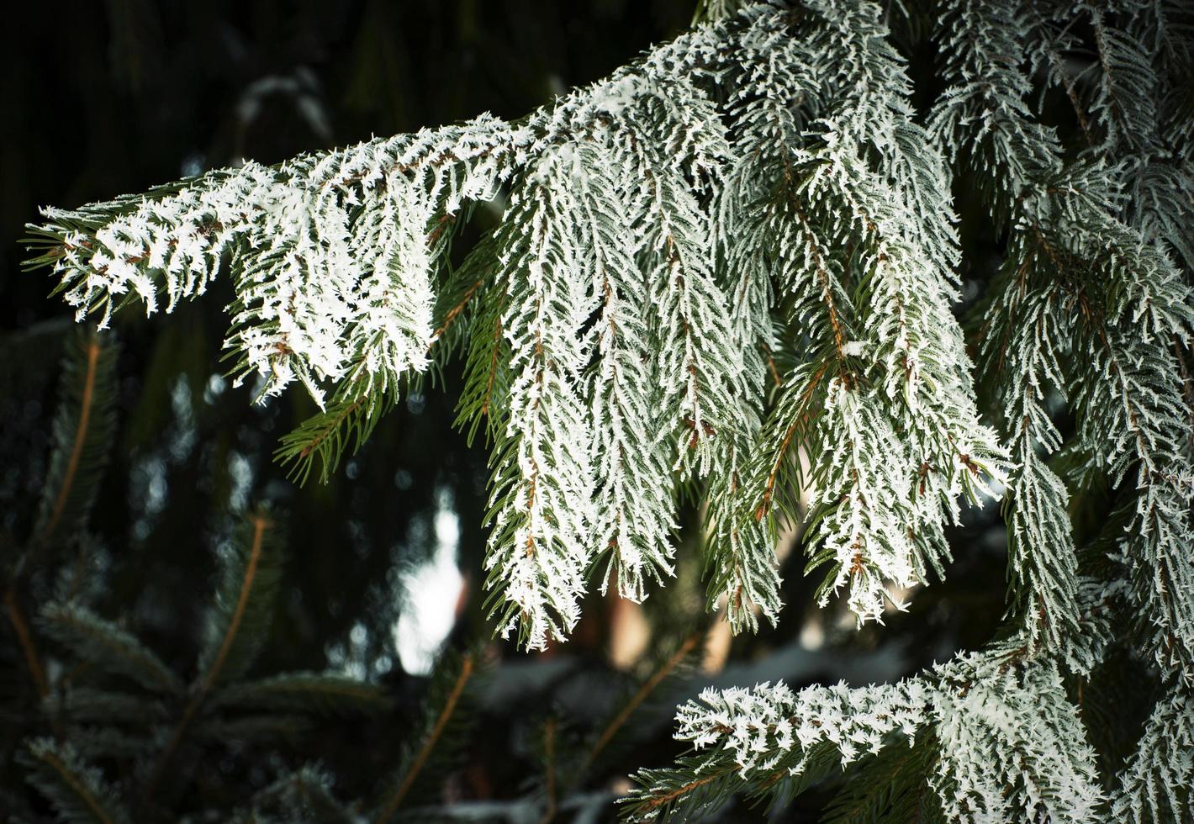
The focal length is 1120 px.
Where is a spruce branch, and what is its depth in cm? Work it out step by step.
Location: (430, 737)
Endpoints: (383, 823), (472, 653)
Apparent size = √((472 - 383)² + (823 - 653)²) = 192 px
Real size ≈ 9.5 cm
Distance from the camera = focal length · real size / apparent size = 1120 · 9.5 / 192 = 55.4 cm
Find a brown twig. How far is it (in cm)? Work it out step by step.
Location: (219, 657)
Endpoints: (147, 798), (269, 520)
Apparent size = √((269 - 147)² + (798 - 520)²) = 304 px
Real size ≈ 15.0 cm
Distance from the camera = focal length · real size / apparent size = 1120 · 15.0 / 304 = 55.3 cm
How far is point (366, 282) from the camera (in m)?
0.327
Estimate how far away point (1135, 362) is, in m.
0.349
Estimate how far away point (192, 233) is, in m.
0.316
